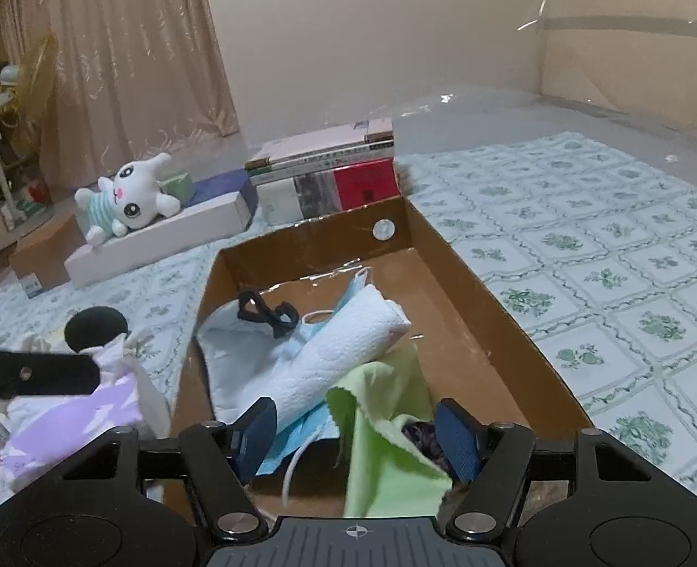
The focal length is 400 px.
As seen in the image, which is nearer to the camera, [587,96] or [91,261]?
[91,261]

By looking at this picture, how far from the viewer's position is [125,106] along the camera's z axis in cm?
184.9

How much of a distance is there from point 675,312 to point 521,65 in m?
1.465

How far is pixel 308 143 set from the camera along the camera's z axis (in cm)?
64.7

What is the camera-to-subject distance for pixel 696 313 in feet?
0.921

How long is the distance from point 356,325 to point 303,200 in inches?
17.24

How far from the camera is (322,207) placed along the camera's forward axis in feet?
2.054

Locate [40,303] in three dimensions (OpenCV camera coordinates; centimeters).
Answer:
(-59.9, 2.8, 62.4)

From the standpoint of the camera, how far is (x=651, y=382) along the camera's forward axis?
23.6 centimetres

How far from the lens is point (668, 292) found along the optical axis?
316 mm

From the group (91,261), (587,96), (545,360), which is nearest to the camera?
(545,360)

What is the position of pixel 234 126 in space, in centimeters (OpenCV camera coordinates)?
(-59.8, -83.1, 196.8)

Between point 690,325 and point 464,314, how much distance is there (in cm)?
22.3

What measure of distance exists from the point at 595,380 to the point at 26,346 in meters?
0.524

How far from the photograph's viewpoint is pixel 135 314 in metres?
0.488

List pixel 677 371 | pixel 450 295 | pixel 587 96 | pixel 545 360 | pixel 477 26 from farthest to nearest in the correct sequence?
1. pixel 477 26
2. pixel 587 96
3. pixel 450 295
4. pixel 677 371
5. pixel 545 360

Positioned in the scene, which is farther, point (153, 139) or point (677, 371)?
point (153, 139)

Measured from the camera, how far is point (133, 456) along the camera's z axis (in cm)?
7.2

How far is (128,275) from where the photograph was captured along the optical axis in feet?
2.009

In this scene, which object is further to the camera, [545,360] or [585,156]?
[585,156]

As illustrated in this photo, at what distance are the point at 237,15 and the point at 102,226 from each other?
1.007 metres

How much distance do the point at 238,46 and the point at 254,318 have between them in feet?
4.285

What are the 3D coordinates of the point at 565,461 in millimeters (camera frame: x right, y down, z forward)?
(48, 38, 73)
